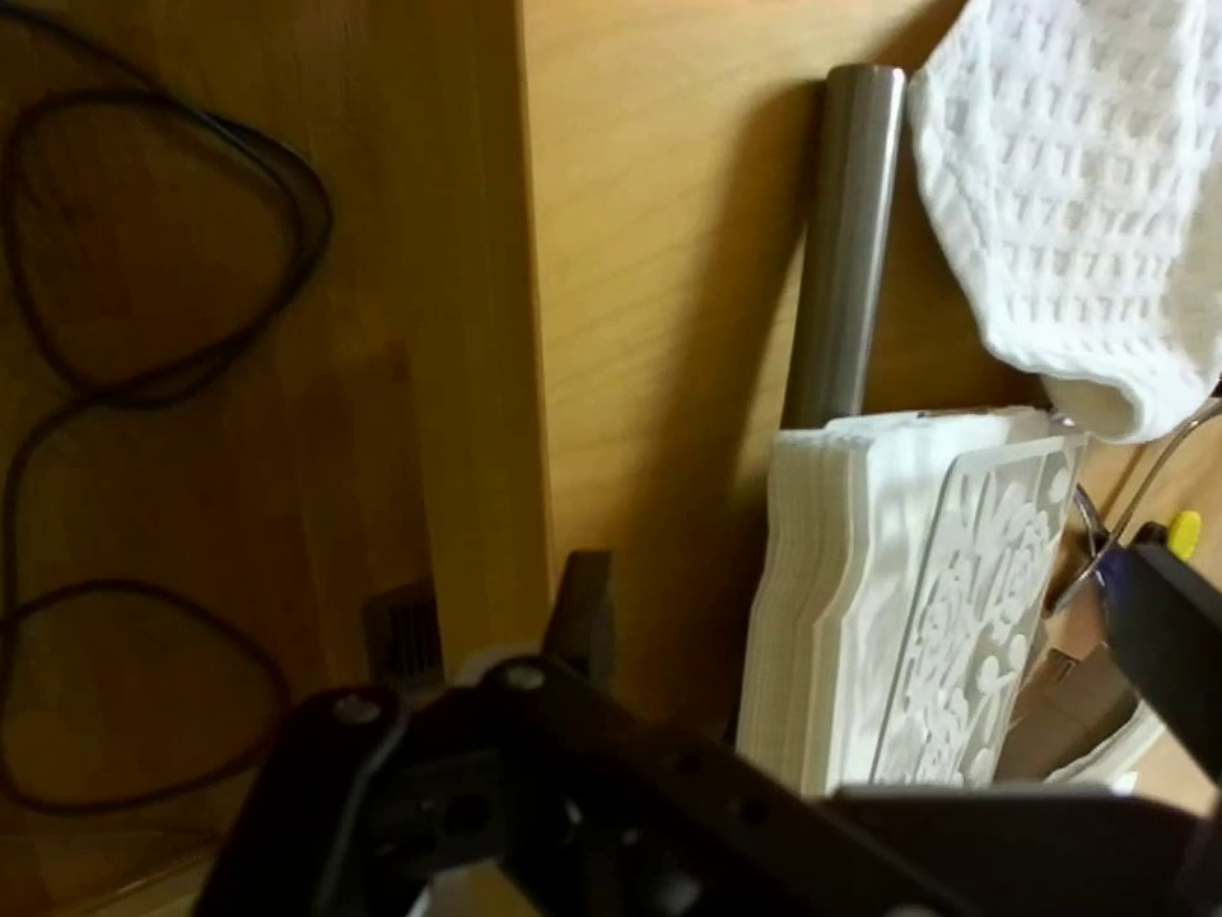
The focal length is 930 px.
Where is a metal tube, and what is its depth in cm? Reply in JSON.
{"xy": [861, 87], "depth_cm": 24.3}
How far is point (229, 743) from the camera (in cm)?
97.3
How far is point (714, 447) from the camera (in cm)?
27.0
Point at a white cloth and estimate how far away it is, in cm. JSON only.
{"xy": [1155, 148], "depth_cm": 35.9}
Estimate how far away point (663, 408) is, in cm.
25.2
